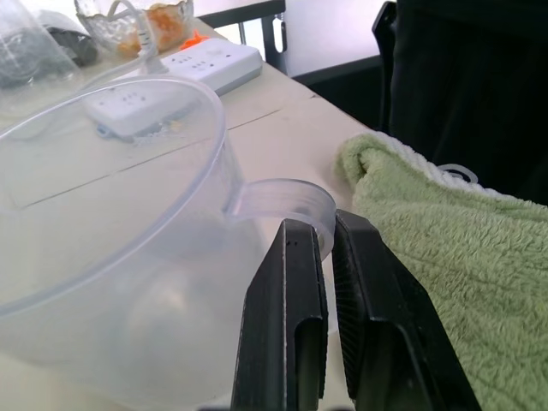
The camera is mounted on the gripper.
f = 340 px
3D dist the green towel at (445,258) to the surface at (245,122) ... 0.235 meters
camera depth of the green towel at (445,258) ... 0.133 meters
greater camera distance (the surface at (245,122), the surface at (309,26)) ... the surface at (309,26)
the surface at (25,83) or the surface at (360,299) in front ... the surface at (360,299)
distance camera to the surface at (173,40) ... 0.478 meters
